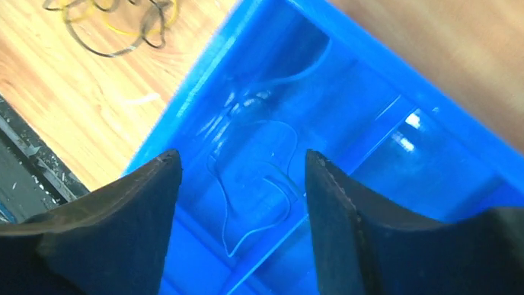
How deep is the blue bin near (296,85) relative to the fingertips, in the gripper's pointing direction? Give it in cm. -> Around 8.0 cm
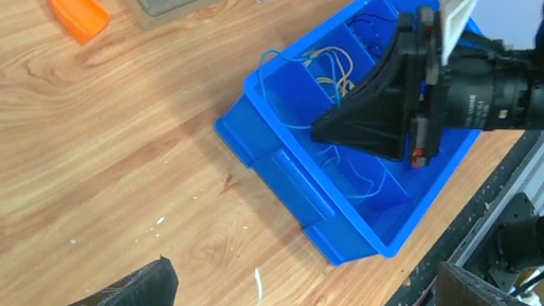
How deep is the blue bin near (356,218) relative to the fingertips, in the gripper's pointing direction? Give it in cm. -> Around 16.9 cm
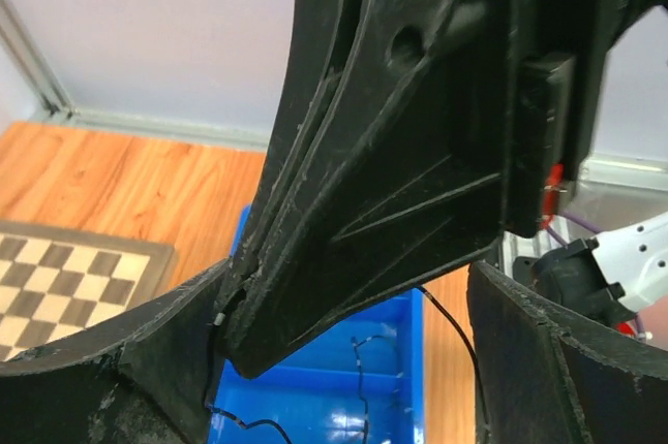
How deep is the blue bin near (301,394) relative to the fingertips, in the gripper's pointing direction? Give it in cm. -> Around 6.6 cm
